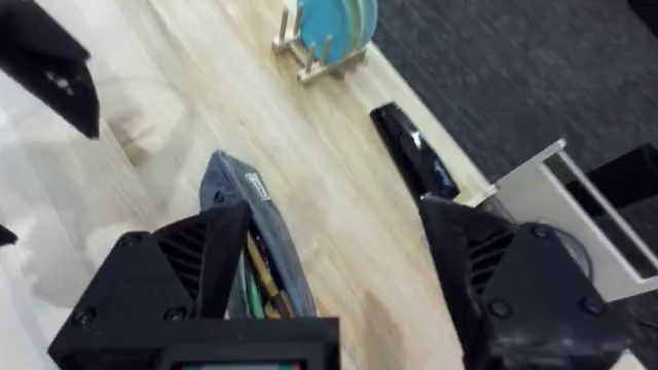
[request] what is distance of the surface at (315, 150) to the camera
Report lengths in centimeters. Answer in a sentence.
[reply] From the viewpoint of this photo, the surface at (315, 150) is 52.4 centimeters away.
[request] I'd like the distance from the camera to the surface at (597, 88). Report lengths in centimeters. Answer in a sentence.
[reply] The surface at (597, 88) sits 201.0 centimeters from the camera.
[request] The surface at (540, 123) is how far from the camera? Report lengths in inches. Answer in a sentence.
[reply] The distance from the camera to the surface at (540, 123) is 72.3 inches.
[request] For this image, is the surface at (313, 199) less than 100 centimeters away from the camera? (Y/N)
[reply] Y
